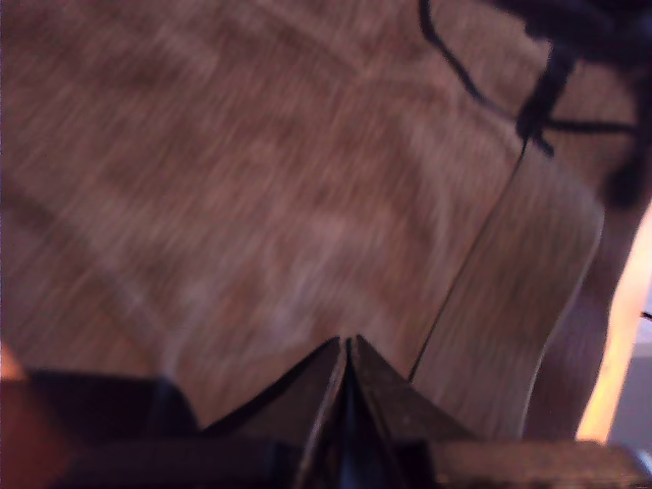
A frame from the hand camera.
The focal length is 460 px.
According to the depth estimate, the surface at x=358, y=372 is 11 centimeters from the camera.
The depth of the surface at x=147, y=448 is 6 centimeters.
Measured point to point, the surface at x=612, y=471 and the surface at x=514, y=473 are 1 centimeter apart.
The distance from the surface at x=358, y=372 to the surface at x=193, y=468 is 6 centimeters.
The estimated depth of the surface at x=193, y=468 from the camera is 5 centimeters.
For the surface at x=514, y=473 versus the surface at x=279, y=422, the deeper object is the surface at x=279, y=422.
